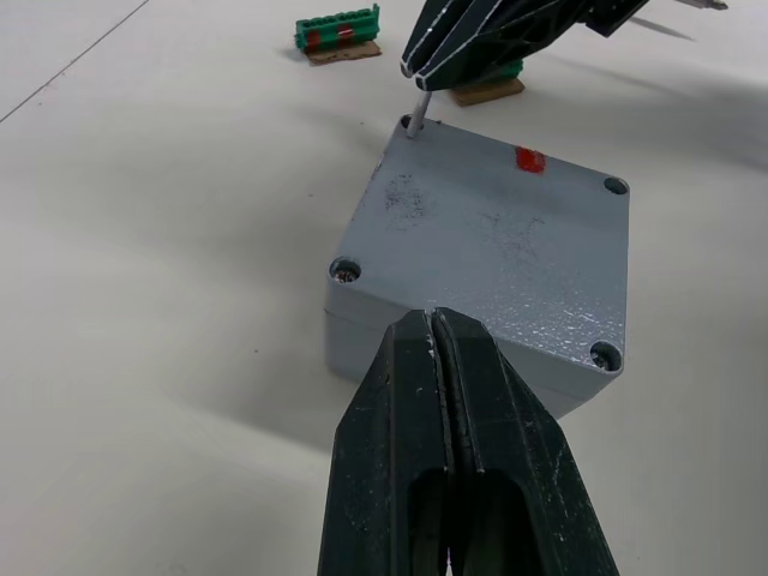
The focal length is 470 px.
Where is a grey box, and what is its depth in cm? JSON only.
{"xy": [499, 233], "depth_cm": 12.2}
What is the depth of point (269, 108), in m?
0.214
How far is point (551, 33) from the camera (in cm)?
12.6
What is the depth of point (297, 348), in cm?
14.5
